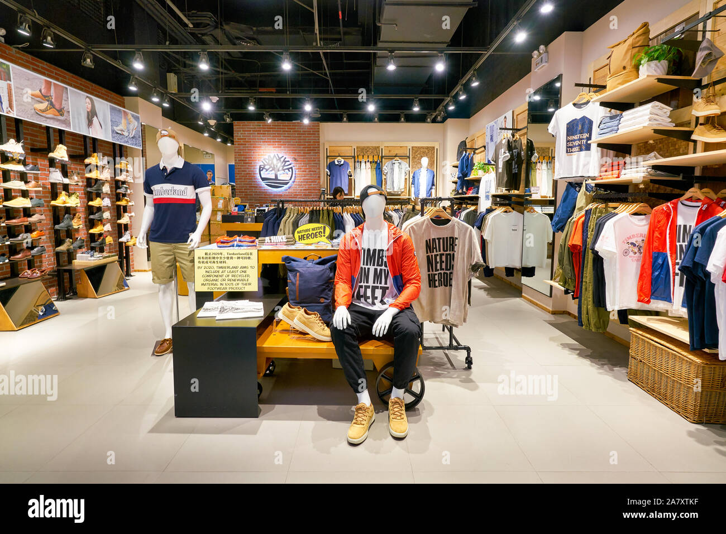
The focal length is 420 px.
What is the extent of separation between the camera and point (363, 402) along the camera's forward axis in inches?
104

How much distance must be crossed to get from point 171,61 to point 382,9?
6.06 meters

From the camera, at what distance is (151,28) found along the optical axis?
25.8 feet

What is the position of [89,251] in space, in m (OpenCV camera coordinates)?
(-4.63, -0.26, 7.13)

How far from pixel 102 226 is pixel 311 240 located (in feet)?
17.8

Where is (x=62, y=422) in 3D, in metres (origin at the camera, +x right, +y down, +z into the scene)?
(-1.90, 0.99, 2.67)

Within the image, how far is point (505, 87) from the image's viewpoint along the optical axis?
765cm

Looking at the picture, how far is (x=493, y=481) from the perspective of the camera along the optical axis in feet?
6.82

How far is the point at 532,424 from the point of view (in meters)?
2.66

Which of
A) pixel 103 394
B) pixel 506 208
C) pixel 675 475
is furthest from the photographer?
pixel 506 208

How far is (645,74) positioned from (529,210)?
2.78 meters

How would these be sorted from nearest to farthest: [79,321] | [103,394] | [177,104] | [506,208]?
[103,394] < [79,321] < [506,208] < [177,104]

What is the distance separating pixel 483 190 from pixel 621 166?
3.47m

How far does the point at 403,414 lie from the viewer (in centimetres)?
260

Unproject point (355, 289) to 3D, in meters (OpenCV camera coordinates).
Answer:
(-0.05, 0.15, 2.86)

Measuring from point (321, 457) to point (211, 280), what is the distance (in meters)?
1.61

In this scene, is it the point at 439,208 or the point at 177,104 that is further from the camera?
the point at 177,104

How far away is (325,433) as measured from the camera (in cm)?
253

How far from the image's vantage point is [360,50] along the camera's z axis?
585 centimetres

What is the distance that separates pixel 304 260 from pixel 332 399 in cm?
102

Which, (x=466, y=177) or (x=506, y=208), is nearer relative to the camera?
(x=506, y=208)

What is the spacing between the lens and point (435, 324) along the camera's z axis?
16.9 feet

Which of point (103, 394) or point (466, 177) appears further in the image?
point (466, 177)
